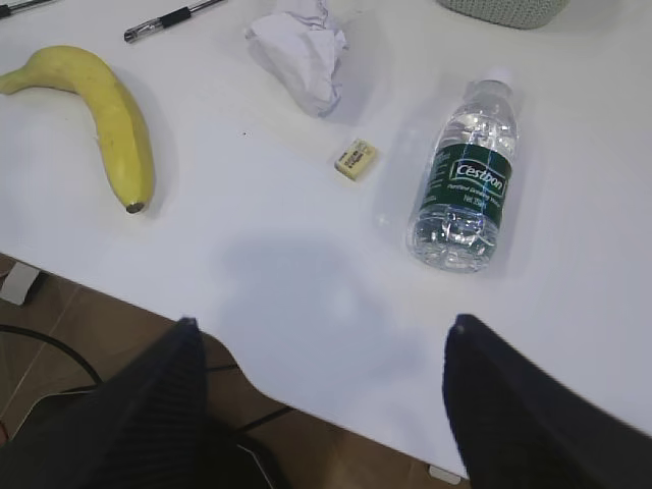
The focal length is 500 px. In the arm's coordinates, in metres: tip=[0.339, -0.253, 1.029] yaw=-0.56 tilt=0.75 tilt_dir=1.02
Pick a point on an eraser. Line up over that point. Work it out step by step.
Eraser: pixel (355, 159)
Going straight down, the gripper lands at: (323, 373)
Offset right in the image ≈ 0.029 m
Offset up in the image ≈ 0.172 m
Image right, in the arm's axes = (cos(yaw), sin(yaw)) = (cos(-0.56), sin(-0.56)) = (0.847, -0.531)
Image up, in the arm's axes = (-sin(yaw), cos(yaw)) = (0.531, 0.847)
Move = offset right × image right + offset up × image up = 0.029 × (0.847, -0.531) + 0.172 × (0.531, 0.847) = (0.116, 0.130) m
Goal = tip + move = (0.339, -0.253) + (0.116, 0.130) = (0.455, -0.123) m
Distance to move = √(0.116² + 0.130²) = 0.174 m
Already lined up (within 0.02 m)? 0.174 ≥ 0.02, so no
